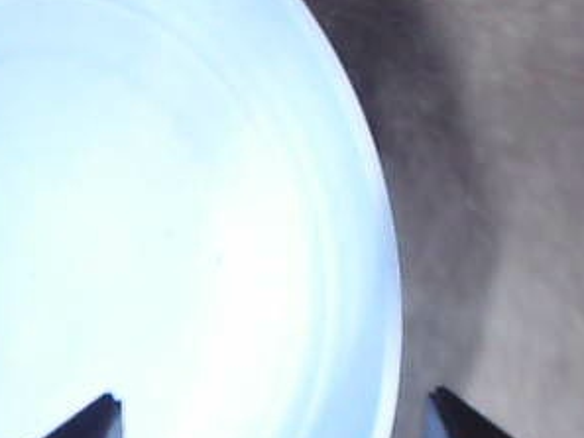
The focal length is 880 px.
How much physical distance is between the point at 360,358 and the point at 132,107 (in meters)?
0.08

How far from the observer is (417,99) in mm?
185

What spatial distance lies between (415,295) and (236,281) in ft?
0.13

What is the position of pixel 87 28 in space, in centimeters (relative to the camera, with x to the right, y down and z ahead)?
(-4.7, -4.4, 20.4)

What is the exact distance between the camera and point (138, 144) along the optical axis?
20.4cm

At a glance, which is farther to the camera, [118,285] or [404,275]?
[118,285]

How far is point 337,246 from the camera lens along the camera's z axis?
0.607ft

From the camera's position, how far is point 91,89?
0.21 meters

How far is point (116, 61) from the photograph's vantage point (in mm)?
203

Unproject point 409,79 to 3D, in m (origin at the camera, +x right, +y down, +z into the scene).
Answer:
(0.025, -0.029, 0.185)

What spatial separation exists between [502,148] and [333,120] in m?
0.03

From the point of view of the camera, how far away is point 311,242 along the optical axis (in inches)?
7.44

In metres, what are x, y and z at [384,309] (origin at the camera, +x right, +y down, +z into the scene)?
(0.017, 0.017, 0.168)

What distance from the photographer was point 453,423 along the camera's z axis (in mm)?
109

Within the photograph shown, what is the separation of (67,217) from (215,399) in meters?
0.06

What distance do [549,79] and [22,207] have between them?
0.413 ft

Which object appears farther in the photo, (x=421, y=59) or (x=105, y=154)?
(x=105, y=154)

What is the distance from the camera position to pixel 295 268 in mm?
192

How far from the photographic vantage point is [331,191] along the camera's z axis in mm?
184

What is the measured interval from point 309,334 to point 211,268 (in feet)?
0.09
